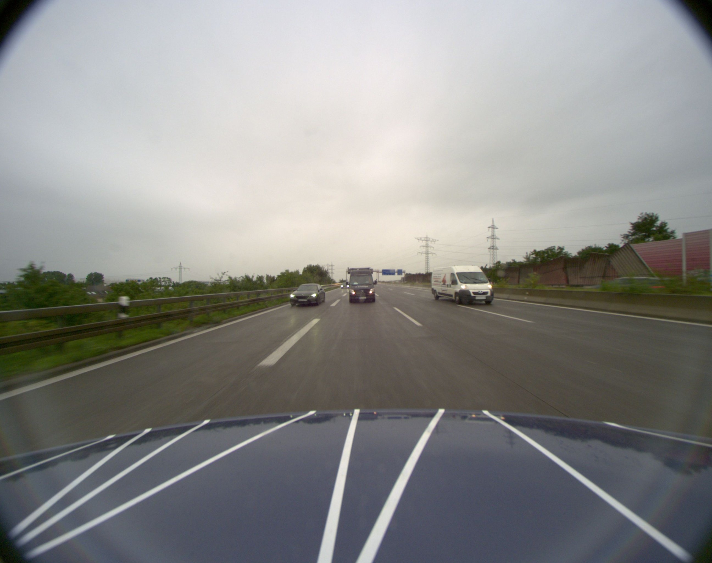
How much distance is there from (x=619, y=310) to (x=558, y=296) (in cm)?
328

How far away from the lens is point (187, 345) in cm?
715

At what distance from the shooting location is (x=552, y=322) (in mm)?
8934

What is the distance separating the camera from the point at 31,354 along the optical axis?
4639 mm

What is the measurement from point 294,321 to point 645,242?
4610 cm

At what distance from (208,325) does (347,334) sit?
6.09 m

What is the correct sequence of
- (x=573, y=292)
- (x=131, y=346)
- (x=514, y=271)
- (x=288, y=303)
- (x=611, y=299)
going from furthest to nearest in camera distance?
(x=514, y=271)
(x=288, y=303)
(x=573, y=292)
(x=611, y=299)
(x=131, y=346)

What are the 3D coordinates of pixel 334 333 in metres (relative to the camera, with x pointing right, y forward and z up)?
(-0.74, 8.12, -1.61)

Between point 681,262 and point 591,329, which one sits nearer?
point 591,329

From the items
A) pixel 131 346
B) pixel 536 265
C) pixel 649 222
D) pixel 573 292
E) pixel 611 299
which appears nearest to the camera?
pixel 131 346

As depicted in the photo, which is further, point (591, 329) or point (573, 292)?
point (573, 292)

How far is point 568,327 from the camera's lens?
8.13m

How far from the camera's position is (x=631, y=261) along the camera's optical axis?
29.4 m

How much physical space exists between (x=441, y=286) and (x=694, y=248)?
88.3 feet

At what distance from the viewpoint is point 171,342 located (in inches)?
293

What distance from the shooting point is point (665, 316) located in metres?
8.59

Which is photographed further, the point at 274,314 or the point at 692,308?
the point at 274,314

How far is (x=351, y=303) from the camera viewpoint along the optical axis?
61.8 ft

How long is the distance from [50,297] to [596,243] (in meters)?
90.1

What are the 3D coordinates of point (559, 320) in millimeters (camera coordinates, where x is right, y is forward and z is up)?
(7507, 9262, -1355)

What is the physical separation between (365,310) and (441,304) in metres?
5.29

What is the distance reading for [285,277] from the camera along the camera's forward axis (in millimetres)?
42562

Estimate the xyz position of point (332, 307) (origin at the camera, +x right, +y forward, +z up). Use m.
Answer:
(-1.58, 16.10, -1.51)
